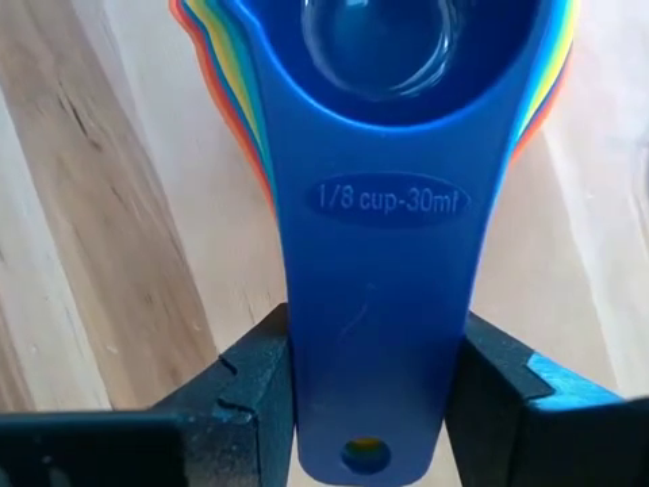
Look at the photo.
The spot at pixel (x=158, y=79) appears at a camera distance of 154mm.
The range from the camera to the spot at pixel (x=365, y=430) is 90mm.
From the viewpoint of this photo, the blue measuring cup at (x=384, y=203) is 74mm away.
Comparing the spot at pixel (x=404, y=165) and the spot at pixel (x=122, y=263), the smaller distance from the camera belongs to the spot at pixel (x=404, y=165).
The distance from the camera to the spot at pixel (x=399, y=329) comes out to 81mm.
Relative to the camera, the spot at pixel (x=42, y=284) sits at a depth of 157mm.
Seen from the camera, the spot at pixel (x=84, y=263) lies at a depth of 157mm.
